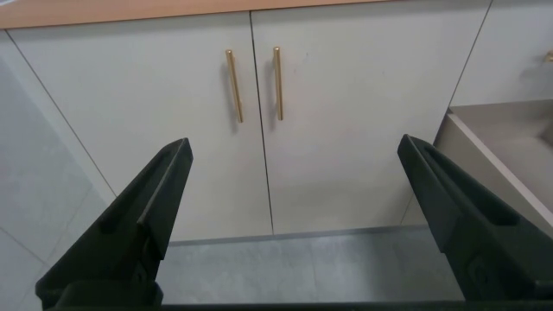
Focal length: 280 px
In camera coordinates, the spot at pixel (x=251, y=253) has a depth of 95.5 centimeters.
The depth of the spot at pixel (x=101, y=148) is 60.6 centimeters.
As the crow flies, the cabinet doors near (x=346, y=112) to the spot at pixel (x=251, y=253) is 59.4 centimeters.
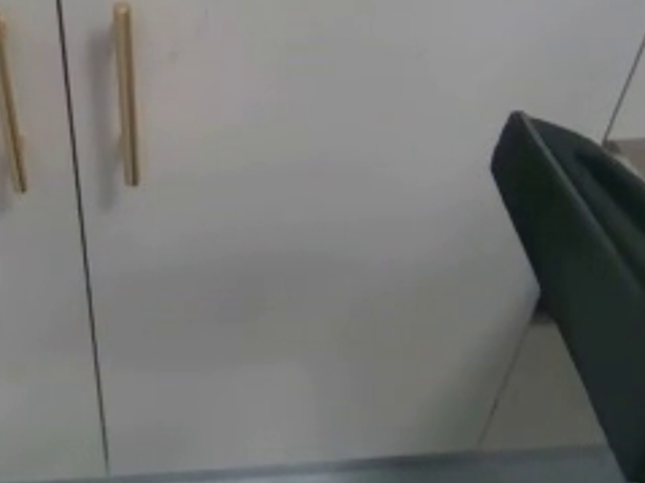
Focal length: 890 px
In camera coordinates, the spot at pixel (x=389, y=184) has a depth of 72.0 centimeters.
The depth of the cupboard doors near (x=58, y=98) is 57.5 centimeters.
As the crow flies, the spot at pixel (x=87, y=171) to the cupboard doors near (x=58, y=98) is 7.0 centimeters.
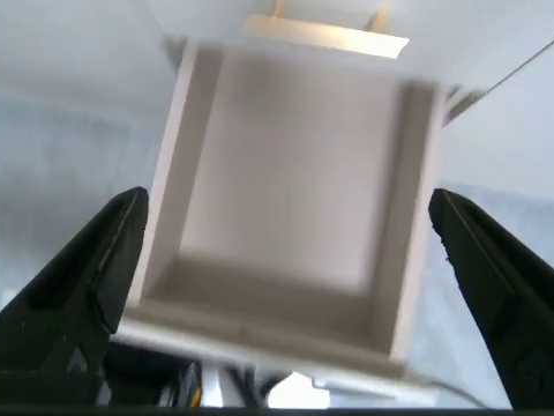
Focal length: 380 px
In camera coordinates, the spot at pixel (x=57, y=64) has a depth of 58.3 centimeters.
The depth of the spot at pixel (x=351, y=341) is 53.2 centimeters.
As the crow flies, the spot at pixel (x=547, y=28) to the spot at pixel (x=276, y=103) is 36.6 centimeters.
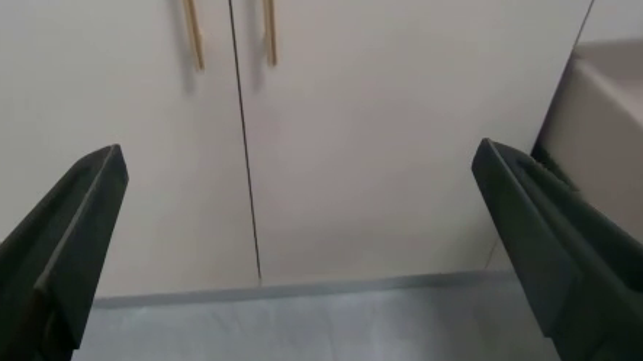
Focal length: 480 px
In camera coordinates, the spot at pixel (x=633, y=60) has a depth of 64.0 centimeters.
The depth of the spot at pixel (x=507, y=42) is 58.7 centimeters.
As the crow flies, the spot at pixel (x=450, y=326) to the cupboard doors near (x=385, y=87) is 53.1 centimeters.
